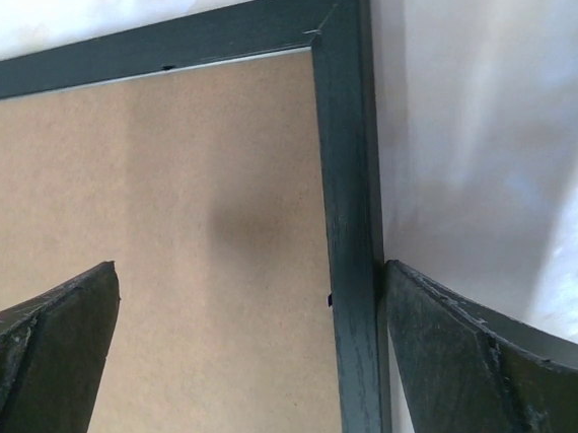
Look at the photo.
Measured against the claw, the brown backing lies left.
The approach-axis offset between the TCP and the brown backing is 0.049 m.
